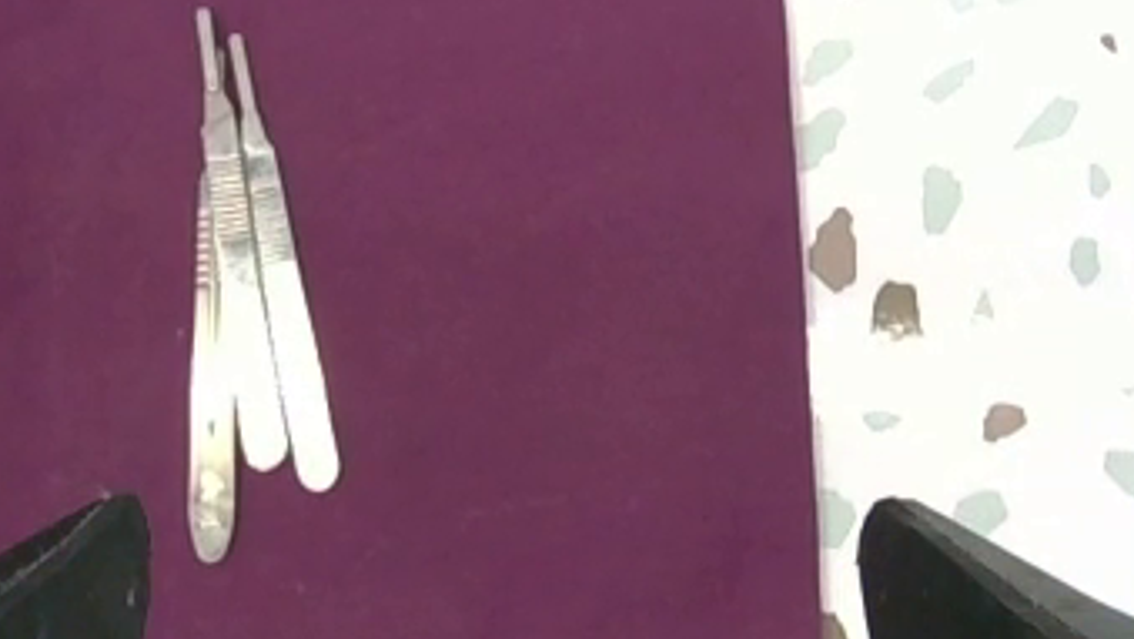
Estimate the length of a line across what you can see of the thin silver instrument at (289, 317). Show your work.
Actual span ≈ 12.4 cm
Edge pixels: (238, 34), (321, 491)
Apparent span = √((321 − 238)² + (491 − 34)²) = 464 px
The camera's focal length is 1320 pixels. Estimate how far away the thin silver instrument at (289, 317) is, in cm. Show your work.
Depth = focal length × actual span ÷ apparent span = 1320 × 12.4 ÷ 464 = 35.3 cm
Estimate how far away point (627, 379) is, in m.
0.324
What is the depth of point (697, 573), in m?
0.315
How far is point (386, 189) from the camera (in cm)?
34.0
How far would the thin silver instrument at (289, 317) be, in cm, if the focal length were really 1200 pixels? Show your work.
Depth = focal length × actual span ÷ apparent span = 1200 × 12.4 ÷ 464 = 32.1 cm
